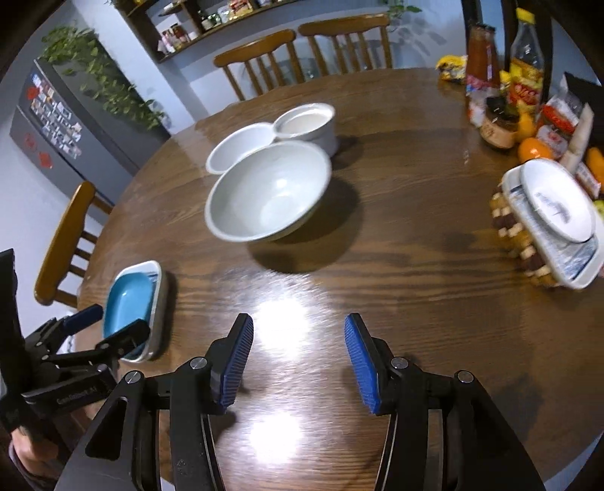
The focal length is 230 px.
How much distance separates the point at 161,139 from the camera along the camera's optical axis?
1218 millimetres

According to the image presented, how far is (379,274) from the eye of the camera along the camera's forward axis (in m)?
0.21

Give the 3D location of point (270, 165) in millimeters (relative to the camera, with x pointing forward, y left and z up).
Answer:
(277, 37, 117)

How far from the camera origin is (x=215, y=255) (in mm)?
287

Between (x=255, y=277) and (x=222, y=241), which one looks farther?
(x=222, y=241)

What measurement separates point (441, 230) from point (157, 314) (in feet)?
1.13

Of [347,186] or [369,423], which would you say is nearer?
[369,423]

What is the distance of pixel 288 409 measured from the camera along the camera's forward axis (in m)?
0.18

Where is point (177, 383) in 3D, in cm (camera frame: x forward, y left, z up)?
(6.2, 4.1, -4.2)

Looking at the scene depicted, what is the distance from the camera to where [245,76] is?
3.356 ft

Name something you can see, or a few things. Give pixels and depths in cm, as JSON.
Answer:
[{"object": "big white bowl", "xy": [265, 194], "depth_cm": 28.7}]

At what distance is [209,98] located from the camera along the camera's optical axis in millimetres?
1190

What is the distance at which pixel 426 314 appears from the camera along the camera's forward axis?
17.9 centimetres

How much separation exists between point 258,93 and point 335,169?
3.557ft

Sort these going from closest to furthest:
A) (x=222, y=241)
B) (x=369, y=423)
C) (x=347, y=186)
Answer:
(x=369, y=423)
(x=347, y=186)
(x=222, y=241)

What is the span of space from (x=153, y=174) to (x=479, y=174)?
0.71 meters

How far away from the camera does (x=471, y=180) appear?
0.719 ft

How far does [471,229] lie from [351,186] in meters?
0.15
